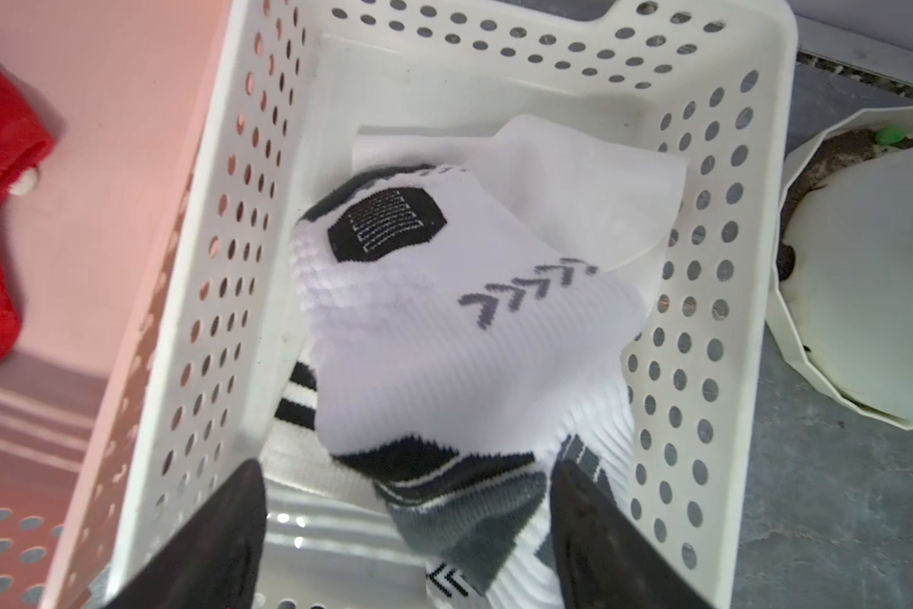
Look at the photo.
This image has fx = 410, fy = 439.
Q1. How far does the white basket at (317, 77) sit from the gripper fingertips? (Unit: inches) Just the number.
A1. 7.7

